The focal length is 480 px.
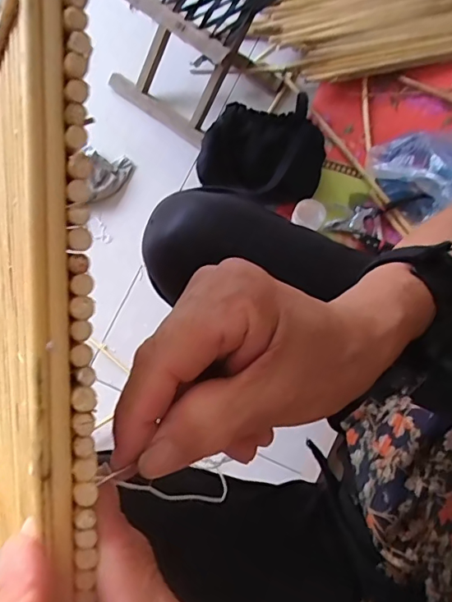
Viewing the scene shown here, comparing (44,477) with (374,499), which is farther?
(374,499)

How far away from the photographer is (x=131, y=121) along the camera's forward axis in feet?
3.075

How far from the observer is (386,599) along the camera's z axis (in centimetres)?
35.8

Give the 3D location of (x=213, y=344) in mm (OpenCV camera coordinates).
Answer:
(-5, 16, 178)

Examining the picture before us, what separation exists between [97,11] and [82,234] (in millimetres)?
912

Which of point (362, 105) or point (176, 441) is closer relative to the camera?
point (176, 441)

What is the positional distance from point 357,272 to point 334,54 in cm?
75.4

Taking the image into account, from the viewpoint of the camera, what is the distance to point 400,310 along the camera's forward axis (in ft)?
0.796

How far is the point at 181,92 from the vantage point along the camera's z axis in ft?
3.354

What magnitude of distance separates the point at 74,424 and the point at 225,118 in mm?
740

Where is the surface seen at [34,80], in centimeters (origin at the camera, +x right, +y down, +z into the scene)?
(-5.8, -6.7, 14.0)

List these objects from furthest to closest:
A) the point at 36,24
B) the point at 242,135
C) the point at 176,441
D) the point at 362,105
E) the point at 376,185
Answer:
the point at 362,105 → the point at 376,185 → the point at 242,135 → the point at 176,441 → the point at 36,24

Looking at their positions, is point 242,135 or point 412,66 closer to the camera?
point 242,135

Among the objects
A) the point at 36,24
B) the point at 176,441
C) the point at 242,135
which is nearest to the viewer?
the point at 36,24

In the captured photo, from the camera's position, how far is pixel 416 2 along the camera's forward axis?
3.781 ft

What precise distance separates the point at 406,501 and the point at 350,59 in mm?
915

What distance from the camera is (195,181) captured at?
0.879 m

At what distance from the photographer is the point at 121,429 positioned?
0.173 m

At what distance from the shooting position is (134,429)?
171 mm

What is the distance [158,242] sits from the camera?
1.418ft

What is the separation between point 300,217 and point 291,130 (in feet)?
0.481

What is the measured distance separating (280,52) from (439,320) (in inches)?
33.53

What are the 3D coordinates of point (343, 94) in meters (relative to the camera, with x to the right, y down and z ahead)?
(0.243, -0.428, 0.986)
